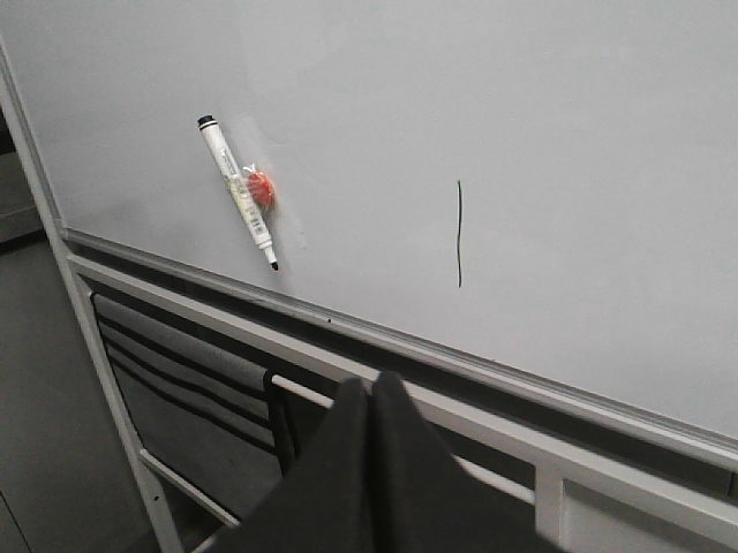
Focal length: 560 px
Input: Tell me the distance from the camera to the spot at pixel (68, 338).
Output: About 96.9 centimetres from the camera.
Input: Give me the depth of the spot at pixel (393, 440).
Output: It's about 8.5 centimetres away.
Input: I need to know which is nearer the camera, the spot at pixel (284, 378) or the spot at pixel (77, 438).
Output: Looks like the spot at pixel (284, 378).
